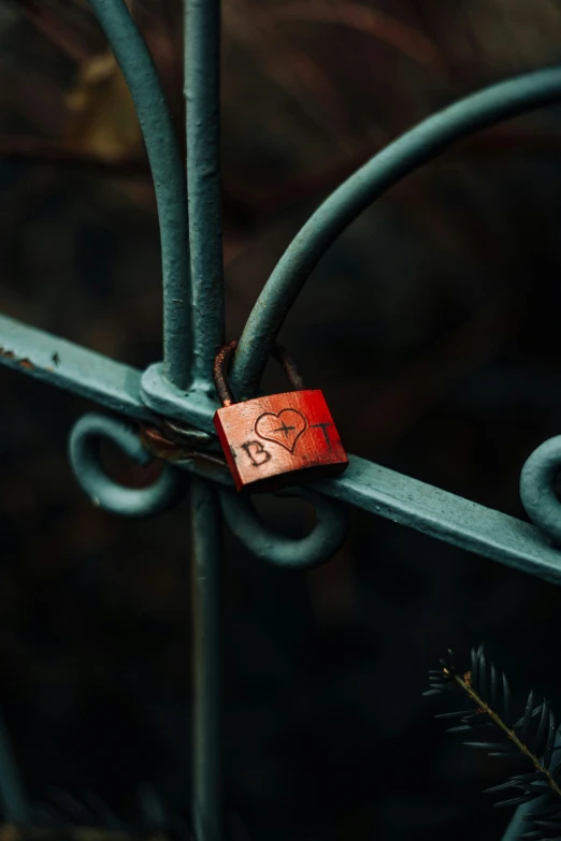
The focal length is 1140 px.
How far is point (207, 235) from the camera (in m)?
0.357
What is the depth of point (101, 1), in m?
0.335
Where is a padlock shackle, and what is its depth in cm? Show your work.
Location: (226, 363)
Edge pixels: (213, 373), (296, 366)
Size in pixels = √((296 - 213)² + (373 - 366)²) = 83 px
Actual size ≈ 2.7 cm
Depth = focal length · actual size / size in pixels = 1140 · 2.7 / 83 = 37.1 cm
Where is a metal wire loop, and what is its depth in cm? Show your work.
Location: (282, 544)
Edge pixels: (226, 520), (345, 538)
Size in pixels = √((345 - 226)² + (538 - 520)²) = 120 px
Actual size ≈ 4.1 cm
Depth = focal length · actual size / size in pixels = 1140 · 4.1 / 120 = 39.0 cm
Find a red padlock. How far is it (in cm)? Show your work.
Location: (276, 432)
Edge pixels: (214, 378), (334, 475)
Size in pixels = √((334 - 214)² + (475 - 378)²) = 154 px
Actual size ≈ 4.9 cm
Depth = focal length · actual size / size in pixels = 1140 · 4.9 / 154 = 36.3 cm
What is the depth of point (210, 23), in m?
0.331
